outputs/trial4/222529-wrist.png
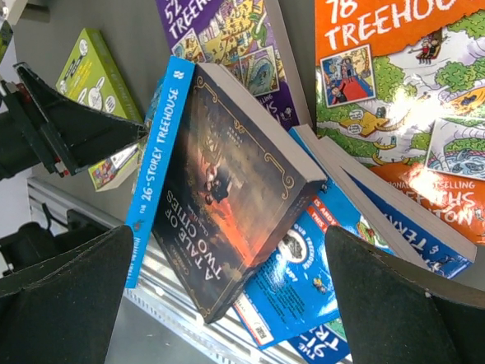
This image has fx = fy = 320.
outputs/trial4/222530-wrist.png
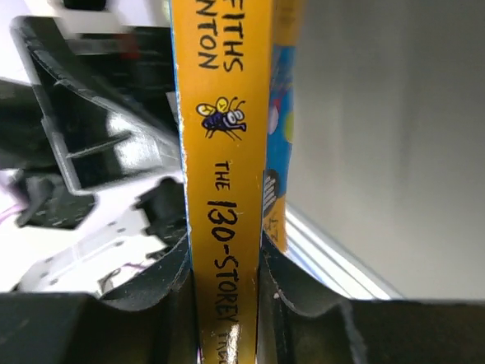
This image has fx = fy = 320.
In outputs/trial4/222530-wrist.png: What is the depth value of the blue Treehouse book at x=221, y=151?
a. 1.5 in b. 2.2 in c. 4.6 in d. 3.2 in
d
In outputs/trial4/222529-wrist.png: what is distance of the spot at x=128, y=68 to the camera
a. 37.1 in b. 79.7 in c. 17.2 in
c
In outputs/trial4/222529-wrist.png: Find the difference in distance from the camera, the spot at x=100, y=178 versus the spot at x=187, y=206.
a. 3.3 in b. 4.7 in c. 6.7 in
c
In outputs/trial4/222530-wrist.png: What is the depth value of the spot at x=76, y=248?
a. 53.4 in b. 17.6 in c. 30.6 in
b
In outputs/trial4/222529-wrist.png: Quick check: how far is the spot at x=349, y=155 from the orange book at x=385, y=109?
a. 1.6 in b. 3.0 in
a
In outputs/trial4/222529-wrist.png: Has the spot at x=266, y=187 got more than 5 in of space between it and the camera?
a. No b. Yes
b
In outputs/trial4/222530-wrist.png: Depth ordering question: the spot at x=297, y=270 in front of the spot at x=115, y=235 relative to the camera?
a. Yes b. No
a
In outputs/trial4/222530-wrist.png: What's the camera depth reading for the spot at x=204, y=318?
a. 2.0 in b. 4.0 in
b
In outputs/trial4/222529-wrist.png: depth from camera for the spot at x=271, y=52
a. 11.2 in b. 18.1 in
a
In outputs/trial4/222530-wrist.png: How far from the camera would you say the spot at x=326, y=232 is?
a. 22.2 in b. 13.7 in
b
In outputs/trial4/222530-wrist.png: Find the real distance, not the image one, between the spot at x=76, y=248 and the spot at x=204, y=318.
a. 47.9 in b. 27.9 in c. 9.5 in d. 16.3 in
d
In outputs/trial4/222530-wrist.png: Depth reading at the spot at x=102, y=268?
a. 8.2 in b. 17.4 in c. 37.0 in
b
